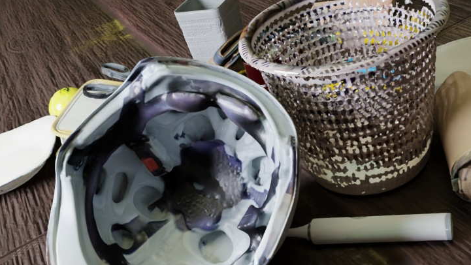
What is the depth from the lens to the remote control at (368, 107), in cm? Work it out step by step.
Edge pixels: (327, 105), (414, 108)
Real span across the view: about 11.8 cm
Span in the image = sqrt((414 - 327)^2 + (108 - 105)^2) = 87 px
Focal length: about 600 px
Depth = focal length * real span / span in the image = 600 * 11.8 / 87 = 81.4 cm
